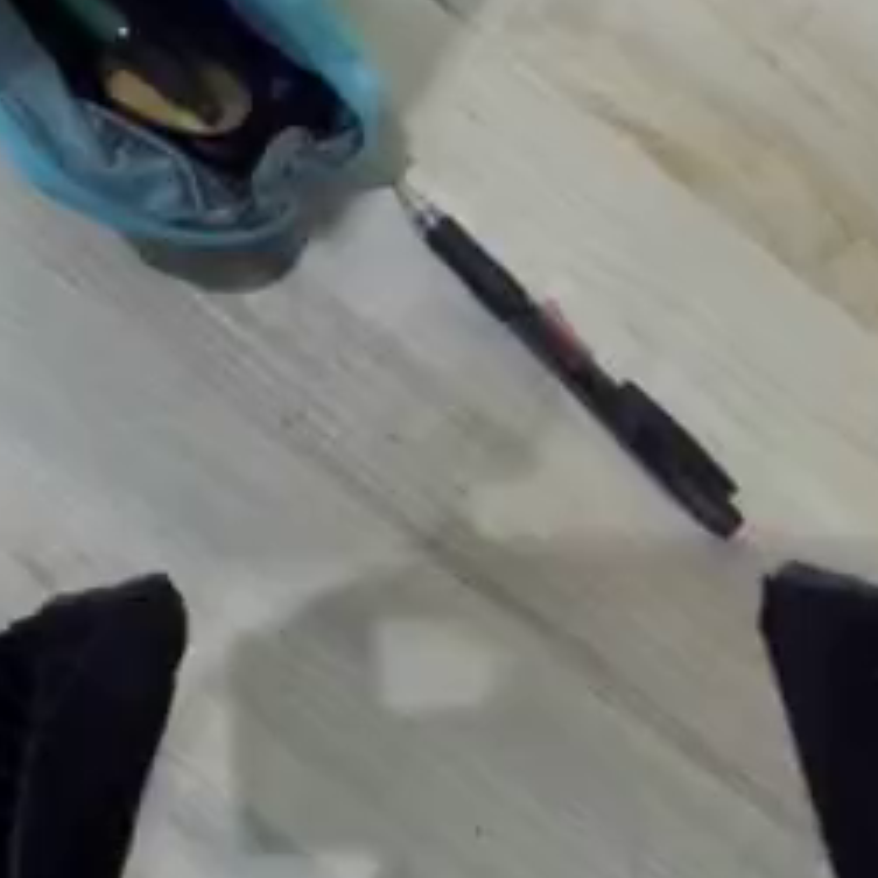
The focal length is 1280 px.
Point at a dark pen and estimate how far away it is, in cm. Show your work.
Pixel: (571, 365)
Edge pixels: (399, 184), (740, 525)
Size in pixels = √((740 − 399)² + (525 − 184)²) = 482 px
True size ≈ 14.4 cm
Distance = focal length × true size ÷ size in pixels = 1280 × 14.4 ÷ 482 = 38.2 cm
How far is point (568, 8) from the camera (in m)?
0.39
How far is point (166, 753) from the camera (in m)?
0.38
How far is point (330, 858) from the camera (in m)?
0.38
